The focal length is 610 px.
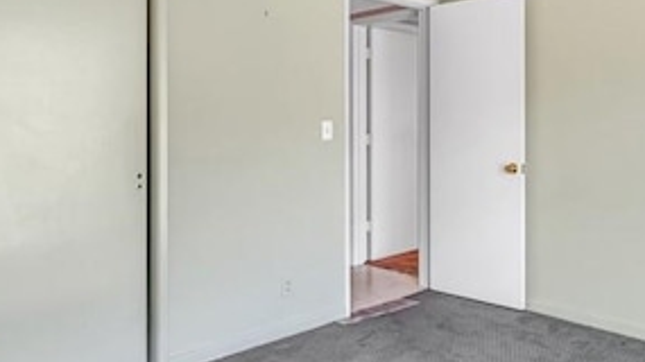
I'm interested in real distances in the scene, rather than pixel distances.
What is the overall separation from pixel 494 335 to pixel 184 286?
168 cm

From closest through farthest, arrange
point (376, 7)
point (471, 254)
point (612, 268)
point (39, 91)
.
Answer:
point (39, 91) < point (612, 268) < point (471, 254) < point (376, 7)

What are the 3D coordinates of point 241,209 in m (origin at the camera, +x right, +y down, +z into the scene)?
(-0.40, 0.14, 3.42)

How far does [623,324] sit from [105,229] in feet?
8.98

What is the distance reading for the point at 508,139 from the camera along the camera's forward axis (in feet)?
12.4

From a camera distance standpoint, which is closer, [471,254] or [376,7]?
[471,254]

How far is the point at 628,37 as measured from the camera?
3121 mm

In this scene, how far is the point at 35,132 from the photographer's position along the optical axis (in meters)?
2.84

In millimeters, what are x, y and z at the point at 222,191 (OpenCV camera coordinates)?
(-479, 40, 3337)

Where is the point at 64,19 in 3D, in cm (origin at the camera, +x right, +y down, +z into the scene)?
(-108, -71, 286)

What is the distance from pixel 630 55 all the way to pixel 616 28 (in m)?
0.18

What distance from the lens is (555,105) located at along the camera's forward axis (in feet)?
11.6

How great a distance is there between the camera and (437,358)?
10.5ft

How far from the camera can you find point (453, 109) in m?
4.10

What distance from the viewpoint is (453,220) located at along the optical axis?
13.7 ft

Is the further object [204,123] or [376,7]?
[376,7]

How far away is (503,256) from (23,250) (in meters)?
2.59

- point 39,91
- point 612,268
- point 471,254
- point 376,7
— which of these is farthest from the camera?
point 376,7

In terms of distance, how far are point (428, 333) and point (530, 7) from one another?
2079 millimetres

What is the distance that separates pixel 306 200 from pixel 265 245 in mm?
351

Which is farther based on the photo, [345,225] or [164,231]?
[345,225]

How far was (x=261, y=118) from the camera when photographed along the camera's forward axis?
3.43m

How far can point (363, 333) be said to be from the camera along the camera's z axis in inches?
143
